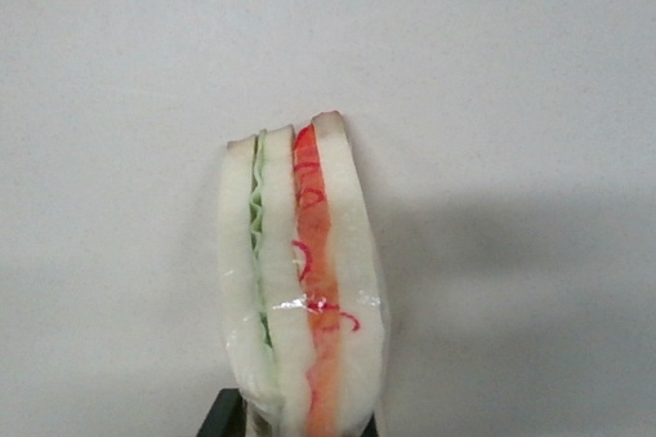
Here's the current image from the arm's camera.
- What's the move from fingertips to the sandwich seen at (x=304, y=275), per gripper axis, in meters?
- Right by 0.00 m, then up by 0.05 m, then back by 0.01 m.
